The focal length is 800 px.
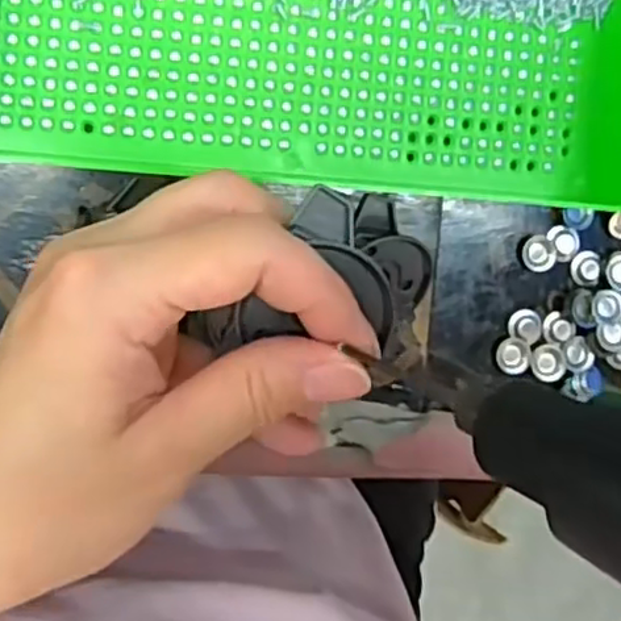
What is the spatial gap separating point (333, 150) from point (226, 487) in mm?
169

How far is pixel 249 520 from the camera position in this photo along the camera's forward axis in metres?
0.36

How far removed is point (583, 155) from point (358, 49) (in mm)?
99

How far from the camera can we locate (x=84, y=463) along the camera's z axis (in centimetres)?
18.5

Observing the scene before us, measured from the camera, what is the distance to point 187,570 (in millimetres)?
311

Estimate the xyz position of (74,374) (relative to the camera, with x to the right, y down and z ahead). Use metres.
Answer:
(-0.054, 0.013, 0.182)

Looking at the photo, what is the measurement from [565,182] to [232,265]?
0.17 meters

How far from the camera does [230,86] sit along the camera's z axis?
0.904 ft

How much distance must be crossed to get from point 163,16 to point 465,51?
4.49 inches

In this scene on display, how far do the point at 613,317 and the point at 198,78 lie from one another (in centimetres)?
19.1

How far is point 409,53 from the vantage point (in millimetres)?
289

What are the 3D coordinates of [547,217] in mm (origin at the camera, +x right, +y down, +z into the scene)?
(95, -40, 327)

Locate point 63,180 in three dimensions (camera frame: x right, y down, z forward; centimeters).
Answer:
(-9.0, -4.8, 28.1)

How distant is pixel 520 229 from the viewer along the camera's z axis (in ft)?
1.07

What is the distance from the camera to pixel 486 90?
11.78 inches

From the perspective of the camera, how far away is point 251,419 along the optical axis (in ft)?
0.69

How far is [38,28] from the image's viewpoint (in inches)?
10.07
